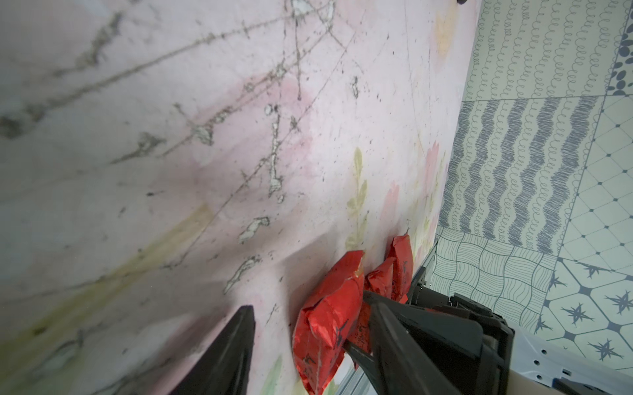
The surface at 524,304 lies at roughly 59.2 centimeters from the camera.
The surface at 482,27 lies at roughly 60.1 centimeters from the camera.
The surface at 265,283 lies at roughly 11.6 centimeters from the camera.
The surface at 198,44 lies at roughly 7.1 centimeters from the camera.
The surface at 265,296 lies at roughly 11.8 centimeters from the camera.
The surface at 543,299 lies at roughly 56.9 centimeters from the camera.
